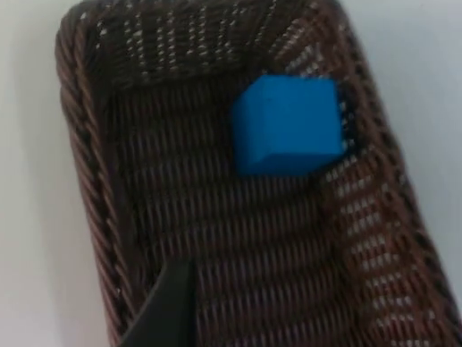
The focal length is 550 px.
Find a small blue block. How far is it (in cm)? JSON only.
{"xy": [286, 118], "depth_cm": 32.7}
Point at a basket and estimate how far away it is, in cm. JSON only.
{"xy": [322, 258], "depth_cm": 36.3}
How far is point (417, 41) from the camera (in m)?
0.460
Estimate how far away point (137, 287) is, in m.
0.278
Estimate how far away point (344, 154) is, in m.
0.359
